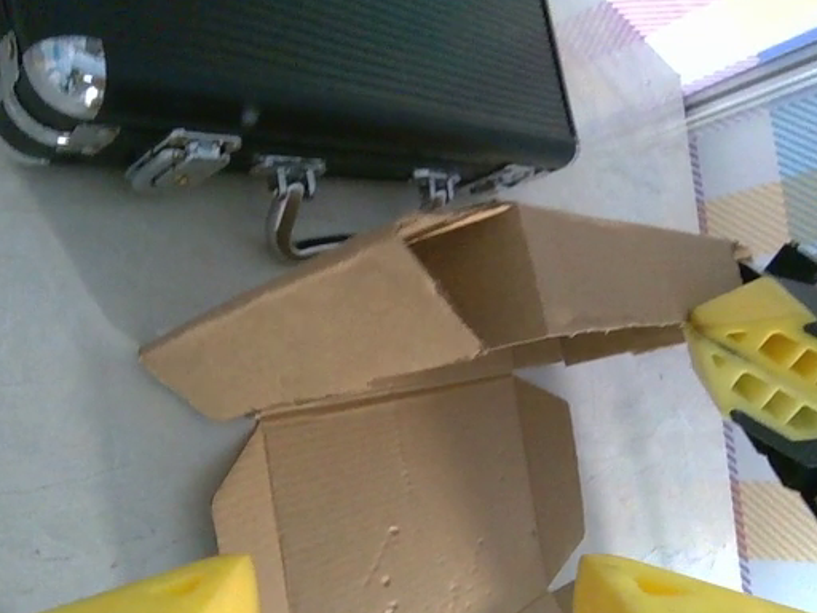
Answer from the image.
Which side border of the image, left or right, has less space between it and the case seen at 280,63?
left
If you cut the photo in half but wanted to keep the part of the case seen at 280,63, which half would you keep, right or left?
left
